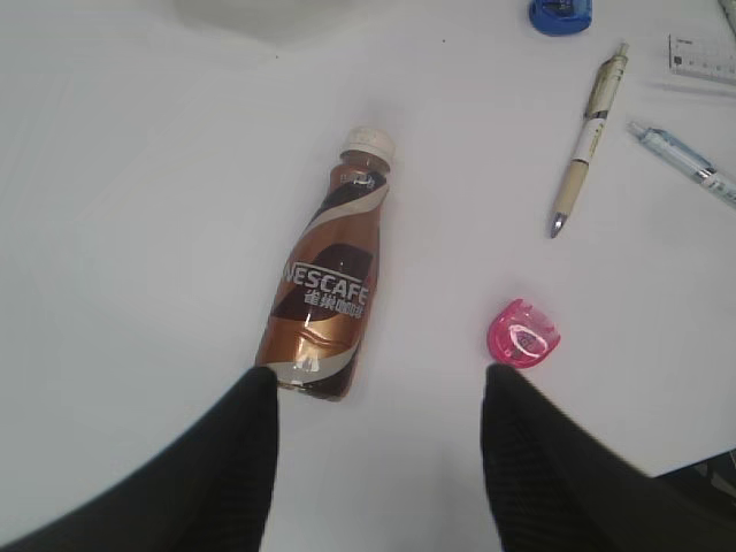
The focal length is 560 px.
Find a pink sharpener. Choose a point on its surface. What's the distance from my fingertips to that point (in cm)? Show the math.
Where the fingertips would meet: at (378, 406), depth ≈ 12.0 cm
Pink sharpener: at (522, 336), depth ≈ 34.5 cm
Ahead = object depth - fingertip depth = 34.5 - 12.0 = 22.5 cm
Right of the fingertips ≈ 9.2 cm
Down from the fingertips ≈ 1.7 cm
Straight-line distance = sqrt(ahead^2 + right^2 + down^2) = sqrt(22.5^2 + 9.2^2 + 1.7^2) = 24.4 cm
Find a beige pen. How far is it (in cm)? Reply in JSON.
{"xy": [610, 75], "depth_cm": 38.3}
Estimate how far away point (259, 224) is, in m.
0.376
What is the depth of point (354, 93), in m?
0.393
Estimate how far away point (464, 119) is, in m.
0.389
